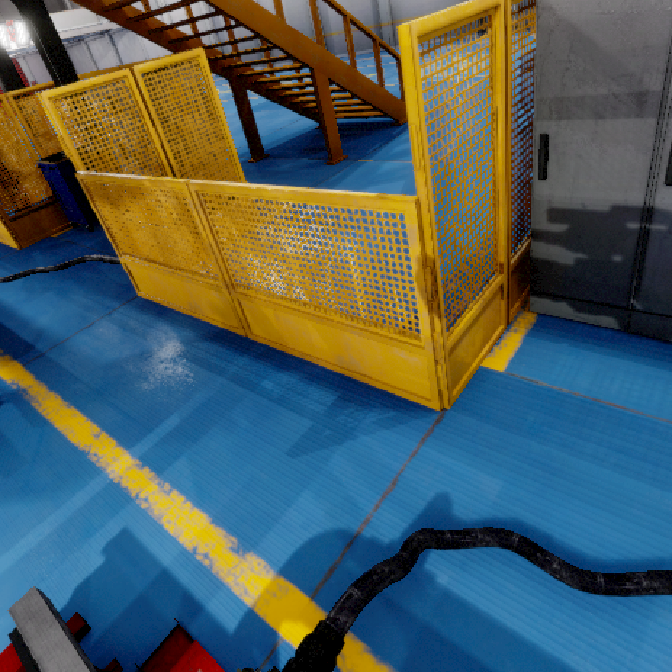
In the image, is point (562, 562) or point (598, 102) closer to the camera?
point (562, 562)

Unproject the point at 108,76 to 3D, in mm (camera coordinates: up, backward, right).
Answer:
(2668, -4577, -2330)

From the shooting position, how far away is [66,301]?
19.0 feet

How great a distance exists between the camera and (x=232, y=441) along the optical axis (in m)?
3.32

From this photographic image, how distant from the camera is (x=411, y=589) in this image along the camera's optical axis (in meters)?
2.32

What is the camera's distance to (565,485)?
2.57 metres

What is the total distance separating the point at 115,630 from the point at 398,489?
1.63 metres

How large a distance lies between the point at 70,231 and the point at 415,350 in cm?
761

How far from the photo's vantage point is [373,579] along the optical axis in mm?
1920

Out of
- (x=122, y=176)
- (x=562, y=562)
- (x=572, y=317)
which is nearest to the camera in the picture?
(x=562, y=562)

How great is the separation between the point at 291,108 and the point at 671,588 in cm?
1001

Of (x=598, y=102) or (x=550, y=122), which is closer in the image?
(x=598, y=102)

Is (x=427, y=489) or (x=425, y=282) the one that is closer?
(x=425, y=282)

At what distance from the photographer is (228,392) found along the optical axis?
12.3ft

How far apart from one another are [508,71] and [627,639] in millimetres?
2854

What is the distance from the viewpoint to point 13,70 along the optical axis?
37.2ft

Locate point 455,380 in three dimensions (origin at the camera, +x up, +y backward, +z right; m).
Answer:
(-0.29, -3.16, 0.80)

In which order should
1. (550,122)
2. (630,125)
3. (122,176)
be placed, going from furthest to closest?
1. (122,176)
2. (550,122)
3. (630,125)

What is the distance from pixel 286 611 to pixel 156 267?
3.52 metres

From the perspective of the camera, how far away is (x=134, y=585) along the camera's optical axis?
8.66 feet

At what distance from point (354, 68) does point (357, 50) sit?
1607cm

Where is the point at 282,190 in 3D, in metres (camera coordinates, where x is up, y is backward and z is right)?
(0.90, -2.81, -0.33)

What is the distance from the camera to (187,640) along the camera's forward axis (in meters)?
2.36
